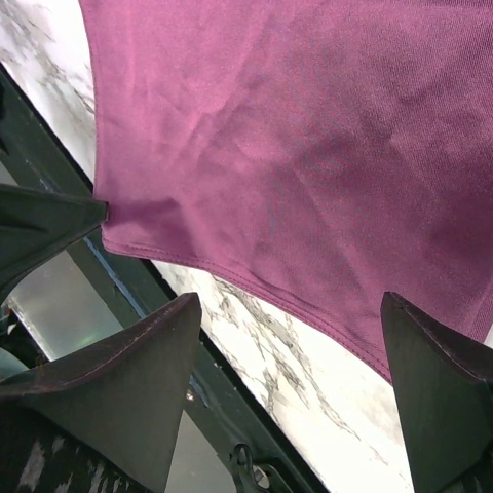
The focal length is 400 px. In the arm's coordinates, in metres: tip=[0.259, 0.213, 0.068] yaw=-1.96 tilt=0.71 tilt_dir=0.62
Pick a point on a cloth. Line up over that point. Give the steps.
Cloth: at (327, 154)
Spot straight below the gripper: (360, 244)
Gap right in the image ~ -0.019 m
Gap up in the image ~ 0.040 m
Image right, in the arm's axes = (cos(yaw), sin(yaw)) = (cos(-1.96), sin(-1.96)) = (-0.379, -0.925)
Image up, in the arm's axes = (-sin(yaw), cos(yaw)) = (0.925, -0.379)
Move = gap right * image right + gap up * image up = -0.019 * (-0.379, -0.925) + 0.040 * (0.925, -0.379) = (0.044, 0.002) m
Target = tip + move = (0.259, 0.213) + (0.044, 0.002) = (0.303, 0.215) m
Distance to move = sqrt(0.044**2 + 0.002**2) = 0.044 m
Lined up before moving (within 0.02 m)? 0.044 >= 0.02, so no
